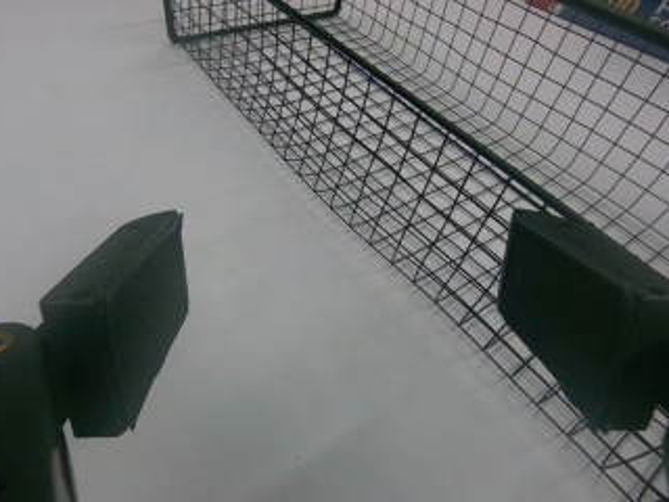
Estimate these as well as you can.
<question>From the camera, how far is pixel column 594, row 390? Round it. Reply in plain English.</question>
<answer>Roughly 8 centimetres.</answer>
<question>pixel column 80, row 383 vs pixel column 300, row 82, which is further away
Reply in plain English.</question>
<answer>Pixel column 300, row 82 is more distant.</answer>
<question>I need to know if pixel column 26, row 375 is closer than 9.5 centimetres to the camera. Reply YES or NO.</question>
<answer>YES</answer>
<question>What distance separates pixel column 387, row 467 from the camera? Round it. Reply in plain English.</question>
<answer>It's about 15 centimetres away.</answer>
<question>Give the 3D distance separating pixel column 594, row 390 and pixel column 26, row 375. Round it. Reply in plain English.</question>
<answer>Best guess: 9 centimetres.</answer>
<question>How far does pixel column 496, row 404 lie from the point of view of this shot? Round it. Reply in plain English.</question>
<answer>Approximately 17 centimetres.</answer>
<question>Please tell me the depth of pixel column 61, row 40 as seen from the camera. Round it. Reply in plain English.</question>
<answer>The depth is 29 centimetres.</answer>
